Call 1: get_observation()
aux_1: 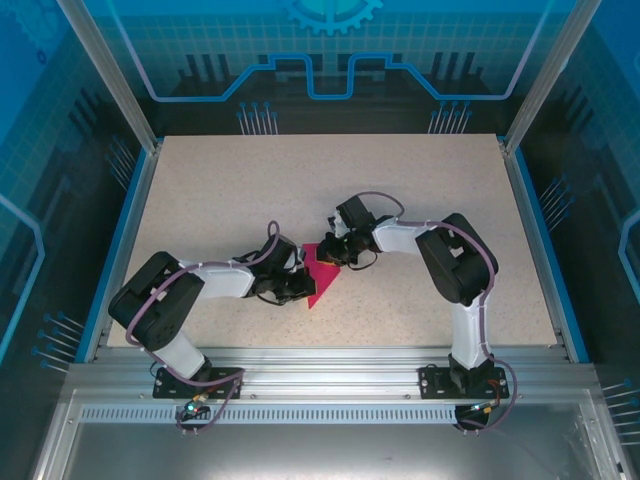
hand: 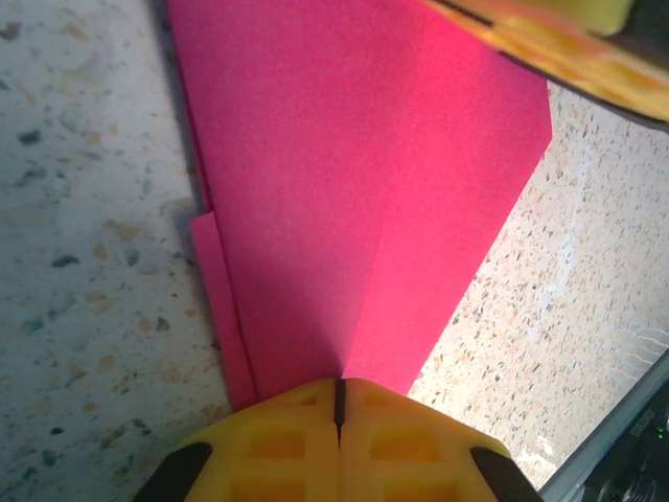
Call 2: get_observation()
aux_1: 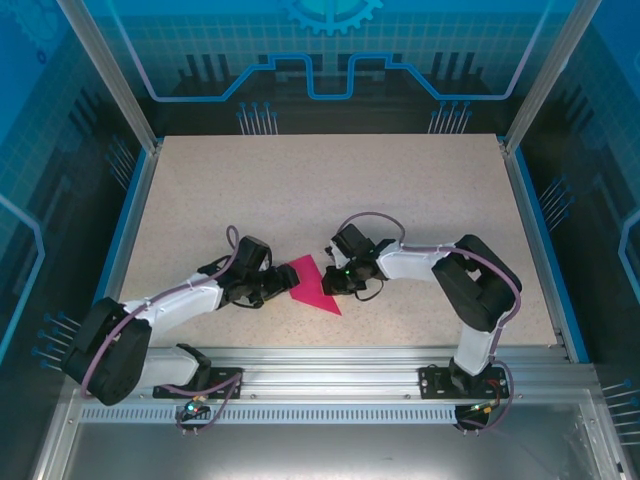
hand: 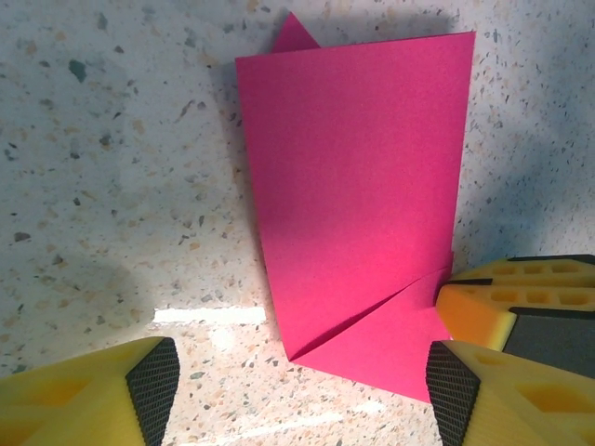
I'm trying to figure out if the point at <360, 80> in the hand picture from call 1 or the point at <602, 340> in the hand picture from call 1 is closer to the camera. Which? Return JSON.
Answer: {"estimate": "point at <360, 80> in the hand picture from call 1"}
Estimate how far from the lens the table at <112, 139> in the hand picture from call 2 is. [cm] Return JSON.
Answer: {"estimate_cm": 8.7}
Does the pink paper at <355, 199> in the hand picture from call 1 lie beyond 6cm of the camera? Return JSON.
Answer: {"estimate": true}
